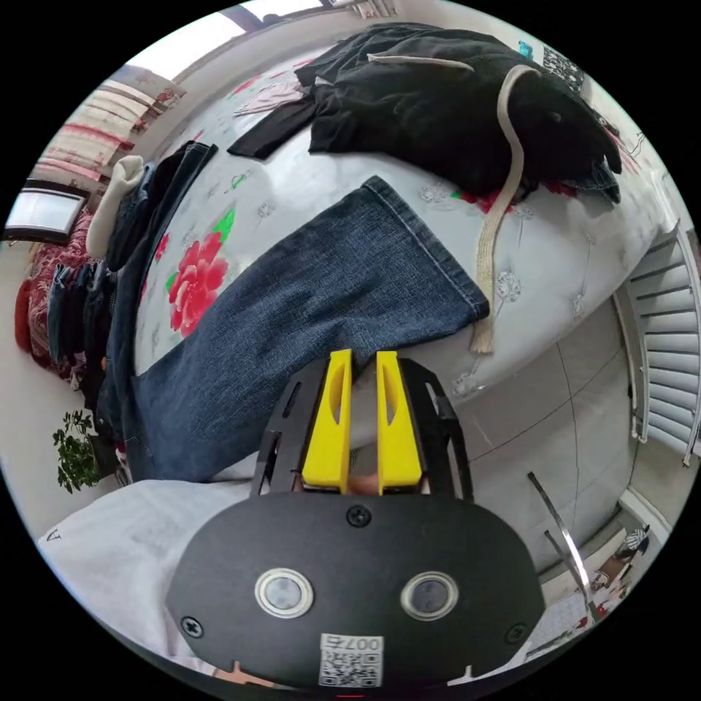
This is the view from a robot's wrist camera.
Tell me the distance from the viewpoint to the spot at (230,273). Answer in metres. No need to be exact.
about 0.24 metres
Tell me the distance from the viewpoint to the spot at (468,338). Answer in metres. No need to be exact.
about 0.17 metres
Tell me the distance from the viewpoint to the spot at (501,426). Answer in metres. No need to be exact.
about 0.80 metres
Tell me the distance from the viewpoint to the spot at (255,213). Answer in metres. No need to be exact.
about 0.23 metres
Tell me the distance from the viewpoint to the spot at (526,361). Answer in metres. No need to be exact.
about 0.17 metres
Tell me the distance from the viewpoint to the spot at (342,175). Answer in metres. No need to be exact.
about 0.20 metres
